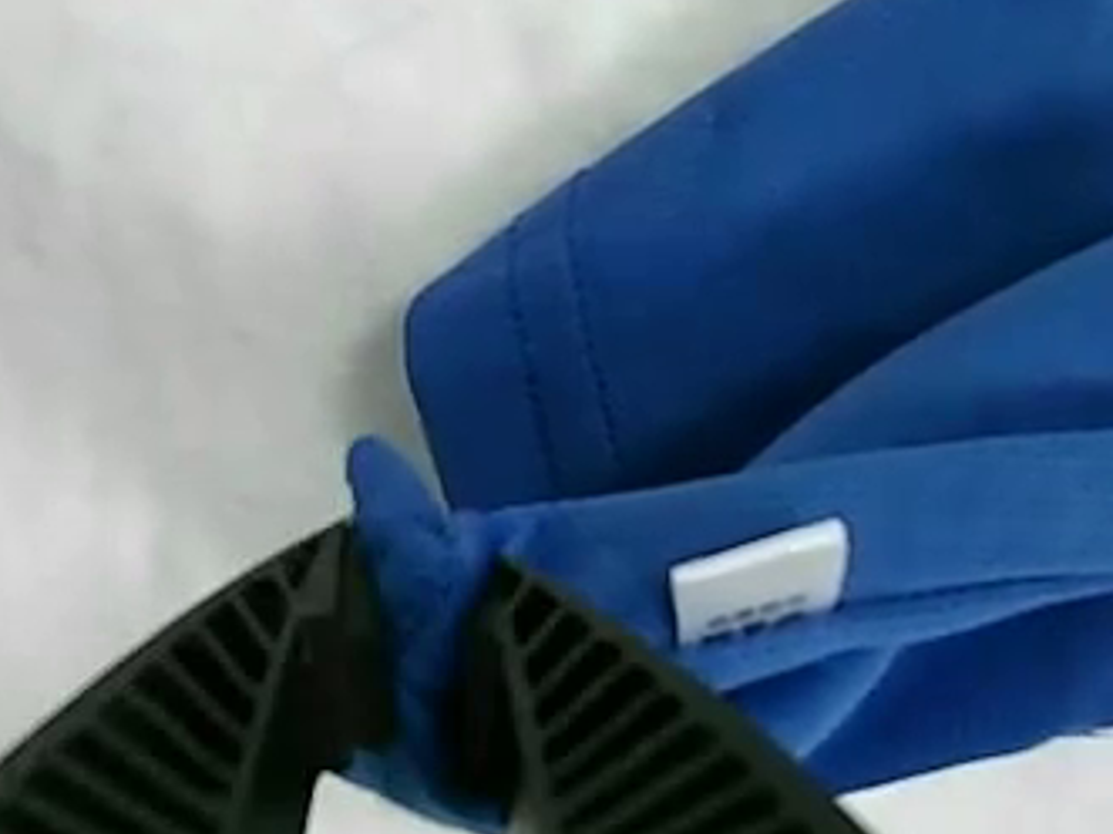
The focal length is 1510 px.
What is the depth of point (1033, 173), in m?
0.160
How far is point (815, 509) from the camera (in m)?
0.141
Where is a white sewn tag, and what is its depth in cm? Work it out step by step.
Pixel: (758, 580)
Edge pixels: (675, 605), (850, 558)
Span in the image = √((850 − 675)² + (605 − 558)²) = 181 px
Actual span ≈ 1.7 cm
Distance from the camera = focal length × actual span / span in the image = 1510 × 1.7 / 181 = 14.2 cm
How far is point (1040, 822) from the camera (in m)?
0.183
